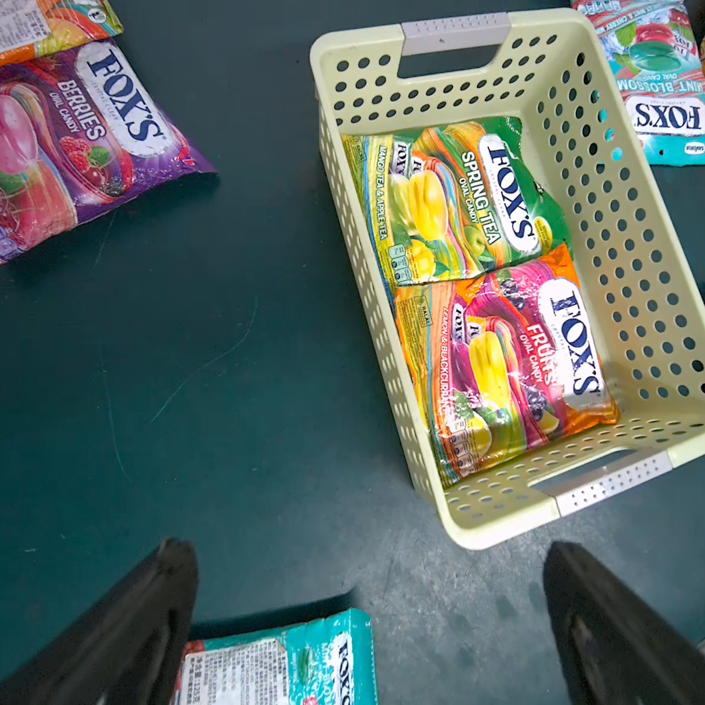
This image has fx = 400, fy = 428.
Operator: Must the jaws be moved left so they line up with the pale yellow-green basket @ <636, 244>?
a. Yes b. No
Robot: b
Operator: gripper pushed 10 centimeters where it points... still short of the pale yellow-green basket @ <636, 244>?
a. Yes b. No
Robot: a
